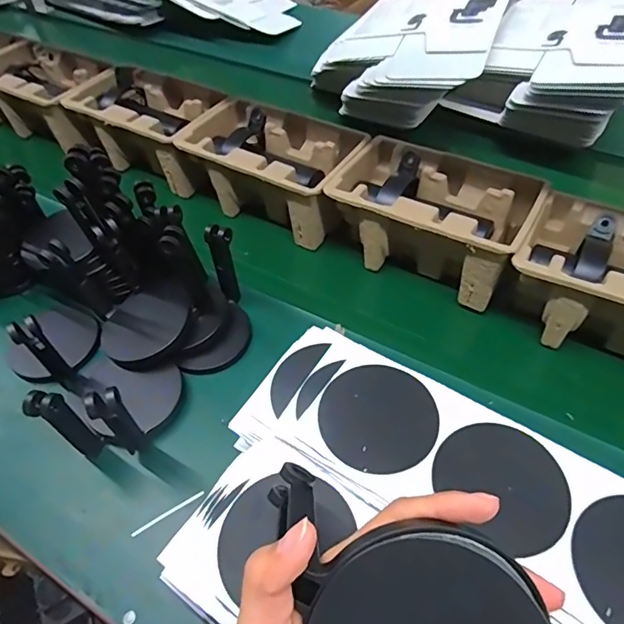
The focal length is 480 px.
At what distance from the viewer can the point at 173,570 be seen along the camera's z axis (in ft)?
1.174

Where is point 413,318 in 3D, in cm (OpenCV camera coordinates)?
(12.8, 0.9, 61.2)

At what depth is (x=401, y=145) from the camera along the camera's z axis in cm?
61.8

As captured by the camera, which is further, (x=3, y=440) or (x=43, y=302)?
(x=43, y=302)

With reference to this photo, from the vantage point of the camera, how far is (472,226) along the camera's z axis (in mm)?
508

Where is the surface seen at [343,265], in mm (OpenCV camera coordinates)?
(43, -63, 657)

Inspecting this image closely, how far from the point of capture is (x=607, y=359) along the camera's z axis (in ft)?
1.750

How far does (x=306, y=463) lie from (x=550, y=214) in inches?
16.13

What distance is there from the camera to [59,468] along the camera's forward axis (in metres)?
0.480

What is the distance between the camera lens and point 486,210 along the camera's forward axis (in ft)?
1.858

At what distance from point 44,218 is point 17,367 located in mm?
186

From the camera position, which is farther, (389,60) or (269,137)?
(389,60)

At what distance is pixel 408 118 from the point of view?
0.799 meters

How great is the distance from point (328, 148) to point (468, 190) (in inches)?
7.33

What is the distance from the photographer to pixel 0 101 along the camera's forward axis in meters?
0.823

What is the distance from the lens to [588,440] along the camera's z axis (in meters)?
0.464

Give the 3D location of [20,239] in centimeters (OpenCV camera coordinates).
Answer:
(-34.7, -8.6, 57.6)

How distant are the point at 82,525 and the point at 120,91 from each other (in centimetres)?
60.9

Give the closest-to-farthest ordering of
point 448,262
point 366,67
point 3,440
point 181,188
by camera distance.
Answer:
point 3,440 → point 448,262 → point 181,188 → point 366,67

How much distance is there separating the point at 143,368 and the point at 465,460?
32.4 centimetres

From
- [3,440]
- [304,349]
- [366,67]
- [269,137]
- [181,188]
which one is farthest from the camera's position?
[366,67]

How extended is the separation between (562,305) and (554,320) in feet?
0.085
